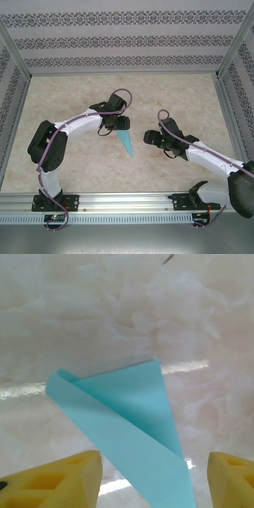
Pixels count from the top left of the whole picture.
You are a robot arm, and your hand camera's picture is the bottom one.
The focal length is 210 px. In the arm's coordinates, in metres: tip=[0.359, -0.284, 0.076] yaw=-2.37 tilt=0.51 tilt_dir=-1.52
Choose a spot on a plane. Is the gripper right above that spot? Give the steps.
Plane: pixel (130, 425)
Going straight down, the gripper lands at: (125, 425)
Gap right in the image ≈ 0.004 m
Gap up in the image ≈ 0.000 m
Image right, in the arm's axes = (cos(yaw), sin(yaw)) = (cos(-2.37), sin(-2.37)) = (-0.717, -0.697)
Image up, in the arm's axes = (-sin(yaw), cos(yaw)) = (0.697, -0.717)
Move = gap right × image right + gap up × image up = 0.004 × (-0.717, -0.697) + 0.000 × (0.697, -0.717) = (-0.003, -0.003) m
Target = tip + move = (0.359, -0.284) + (-0.003, -0.003) = (0.356, -0.287) m
Distance to move = √((-0.003)² + (-0.003)²) = 0.004 m
Lined up (within 0.02 m)? 0.004 < 0.02, so yes
